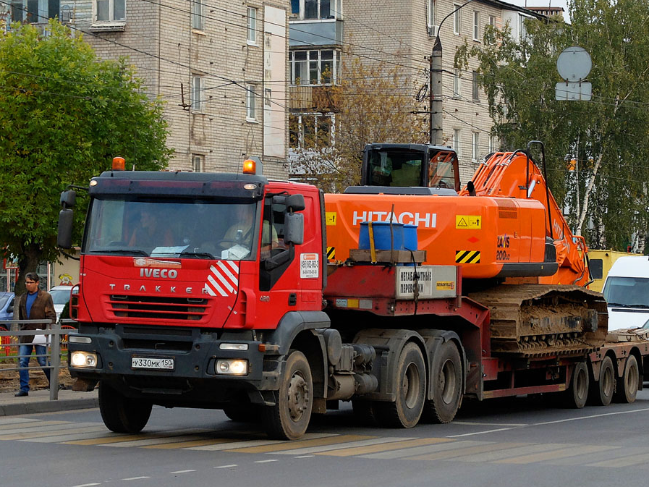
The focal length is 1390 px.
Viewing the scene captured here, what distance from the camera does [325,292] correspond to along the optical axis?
56.8ft

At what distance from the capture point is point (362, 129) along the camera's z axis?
173 feet

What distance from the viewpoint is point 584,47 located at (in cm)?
5358

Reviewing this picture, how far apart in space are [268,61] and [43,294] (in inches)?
1379

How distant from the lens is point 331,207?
1883 cm

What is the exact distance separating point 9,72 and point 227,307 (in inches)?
1081

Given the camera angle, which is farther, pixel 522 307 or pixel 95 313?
pixel 522 307

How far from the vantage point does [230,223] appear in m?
14.8

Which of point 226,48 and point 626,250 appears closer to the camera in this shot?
point 226,48

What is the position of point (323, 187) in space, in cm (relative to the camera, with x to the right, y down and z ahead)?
(-6, -215, 5372)

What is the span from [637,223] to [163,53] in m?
21.3

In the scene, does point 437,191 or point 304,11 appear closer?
point 437,191

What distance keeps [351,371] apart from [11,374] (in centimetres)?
823

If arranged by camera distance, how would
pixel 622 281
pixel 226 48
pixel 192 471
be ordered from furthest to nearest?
pixel 226 48 → pixel 622 281 → pixel 192 471

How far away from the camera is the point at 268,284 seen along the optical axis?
15.0 meters

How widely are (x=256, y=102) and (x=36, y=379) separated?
32477mm

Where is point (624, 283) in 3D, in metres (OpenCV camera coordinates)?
(7.34, 0.97, 34.36)

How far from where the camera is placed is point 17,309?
2202cm

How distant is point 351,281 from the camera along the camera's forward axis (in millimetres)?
17412

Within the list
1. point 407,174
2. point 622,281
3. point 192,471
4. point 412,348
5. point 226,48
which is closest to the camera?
point 192,471

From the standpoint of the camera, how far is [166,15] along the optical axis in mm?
48608

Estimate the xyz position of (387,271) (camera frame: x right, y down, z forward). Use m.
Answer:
(0.78, 0.35, 17.28)

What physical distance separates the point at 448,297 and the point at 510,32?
1653 inches
